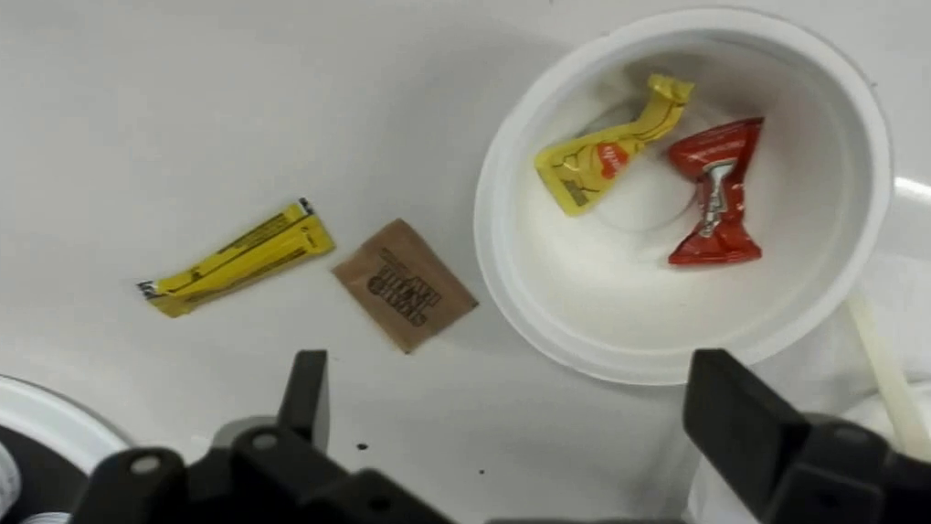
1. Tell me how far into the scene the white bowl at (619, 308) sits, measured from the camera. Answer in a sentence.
The range from the camera to the white bowl at (619, 308) is 31.4 centimetres.
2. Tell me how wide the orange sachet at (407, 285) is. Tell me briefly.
Measured across, the orange sachet at (407, 285) comes to 6.3 centimetres.
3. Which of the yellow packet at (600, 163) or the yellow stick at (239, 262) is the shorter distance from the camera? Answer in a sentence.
Of the yellow packet at (600, 163) and the yellow stick at (239, 262), the camera is closer to the yellow packet.
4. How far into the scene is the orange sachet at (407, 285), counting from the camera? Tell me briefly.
The depth of the orange sachet at (407, 285) is 34.2 centimetres.
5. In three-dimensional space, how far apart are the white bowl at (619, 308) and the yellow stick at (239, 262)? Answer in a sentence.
The Euclidean distance from the white bowl at (619, 308) to the yellow stick at (239, 262) measures 18.9 centimetres.
